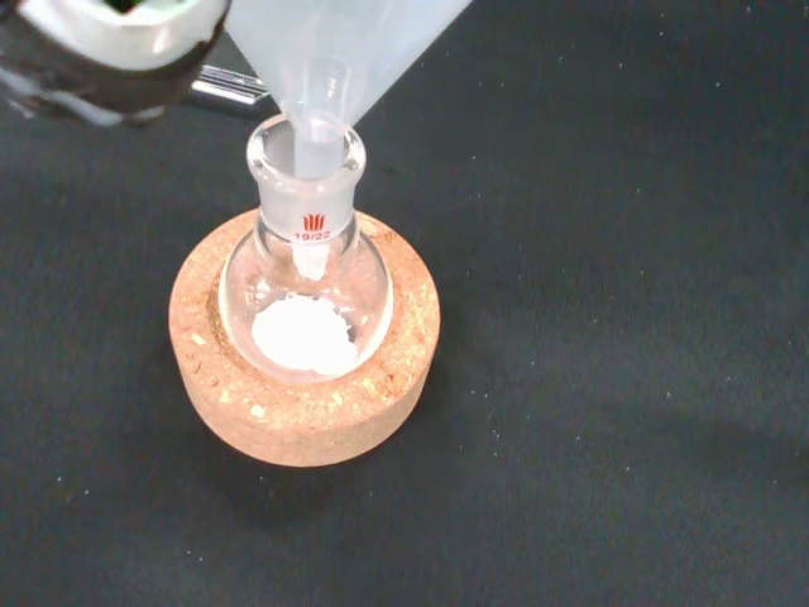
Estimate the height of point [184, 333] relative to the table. 0.031 meters.
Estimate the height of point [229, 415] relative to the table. 0.025 meters.
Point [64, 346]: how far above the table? 0.000 meters.
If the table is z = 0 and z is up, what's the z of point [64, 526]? 0.000 meters.
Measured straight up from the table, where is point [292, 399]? 0.030 meters.
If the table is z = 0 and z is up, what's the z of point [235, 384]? 0.031 meters.
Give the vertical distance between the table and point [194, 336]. 0.031 meters.
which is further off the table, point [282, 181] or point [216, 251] Point [282, 181].
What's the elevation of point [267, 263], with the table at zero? 0.057 meters.
